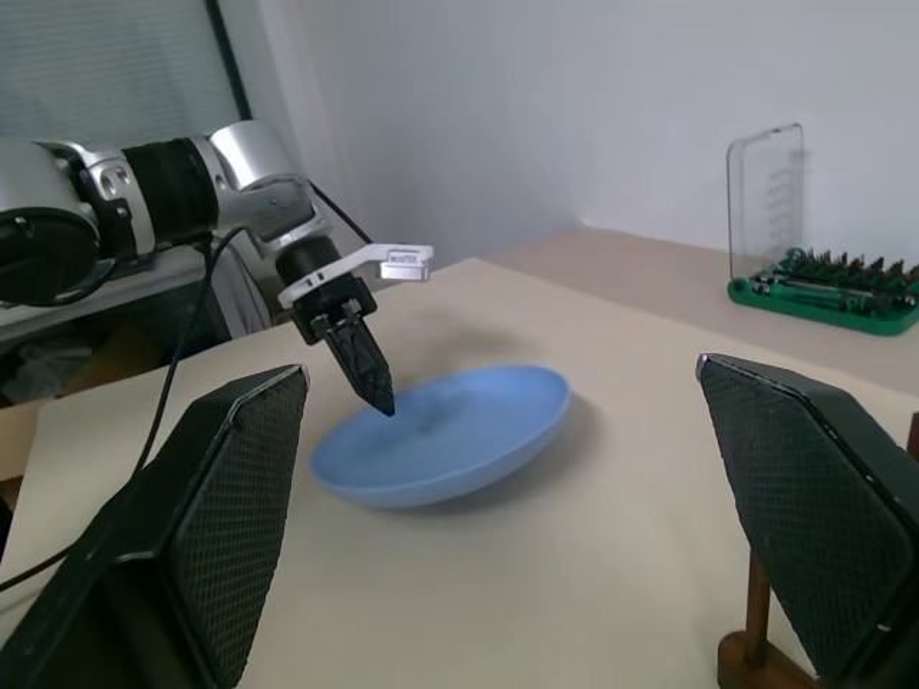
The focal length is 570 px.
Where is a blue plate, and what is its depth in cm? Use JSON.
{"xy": [445, 437], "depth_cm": 42.9}
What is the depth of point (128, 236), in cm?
33.8
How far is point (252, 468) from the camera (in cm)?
7.3
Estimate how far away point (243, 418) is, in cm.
7.2
